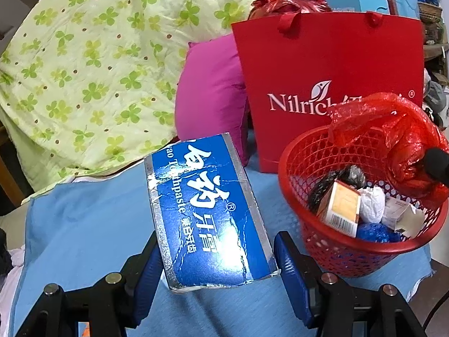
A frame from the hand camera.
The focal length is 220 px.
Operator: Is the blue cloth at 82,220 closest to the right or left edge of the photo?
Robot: Left.
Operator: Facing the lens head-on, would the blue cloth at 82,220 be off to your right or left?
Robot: Right.
